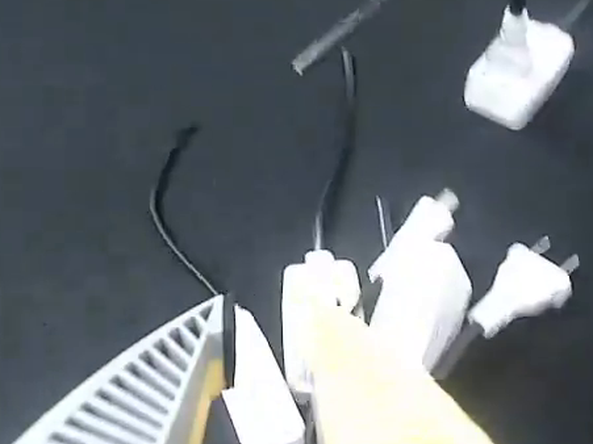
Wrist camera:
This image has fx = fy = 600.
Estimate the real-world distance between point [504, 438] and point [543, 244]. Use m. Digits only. 0.071
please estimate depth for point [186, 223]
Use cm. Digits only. 24.0
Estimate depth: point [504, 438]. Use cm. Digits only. 19.7
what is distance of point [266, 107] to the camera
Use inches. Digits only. 10.4
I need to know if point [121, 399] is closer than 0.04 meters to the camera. nope
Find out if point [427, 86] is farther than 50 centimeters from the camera nope
